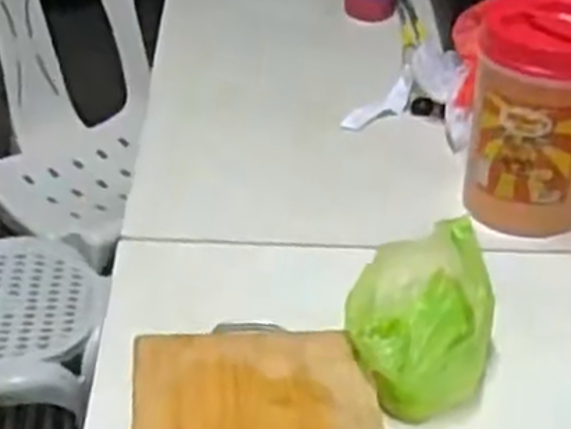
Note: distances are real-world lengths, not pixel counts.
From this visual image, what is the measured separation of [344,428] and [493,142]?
37.6 centimetres

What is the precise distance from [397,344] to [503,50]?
1.093ft

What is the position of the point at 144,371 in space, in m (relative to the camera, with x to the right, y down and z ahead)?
(-0.125, 0.139, 0.835)

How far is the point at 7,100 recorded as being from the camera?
5.405ft

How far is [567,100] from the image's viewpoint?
0.95m

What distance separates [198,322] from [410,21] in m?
0.71

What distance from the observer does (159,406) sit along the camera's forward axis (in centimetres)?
80.0

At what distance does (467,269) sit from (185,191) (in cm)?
37.1

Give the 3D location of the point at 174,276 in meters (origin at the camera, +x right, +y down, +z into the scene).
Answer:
(-0.113, 0.065, 0.978)

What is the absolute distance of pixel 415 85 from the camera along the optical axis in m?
1.23

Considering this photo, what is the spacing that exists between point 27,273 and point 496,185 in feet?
2.31

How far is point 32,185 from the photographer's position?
1.59 meters

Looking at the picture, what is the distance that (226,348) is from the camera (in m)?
0.87

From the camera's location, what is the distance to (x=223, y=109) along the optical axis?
4.153ft

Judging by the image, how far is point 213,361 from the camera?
2.794 feet

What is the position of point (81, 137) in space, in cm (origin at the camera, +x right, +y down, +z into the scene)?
(-36.1, -13.5, 171.9)

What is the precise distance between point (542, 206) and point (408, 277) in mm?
230

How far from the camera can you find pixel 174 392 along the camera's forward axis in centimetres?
81.8
